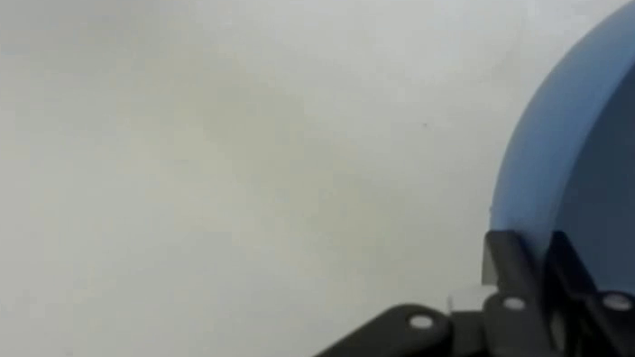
* **d(the surface at <505, 337>, the surface at <463, 136>) (mm):** 218
* **the surface at <584, 72> distance from lens (mm):** 159
* **camera-nearest of the surface at <505, 337> and the surface at <453, 261>:** surface at <505, 337>
* **relative depth the surface at <237, 352> wrt the surface at <463, 136> (mm):** 48
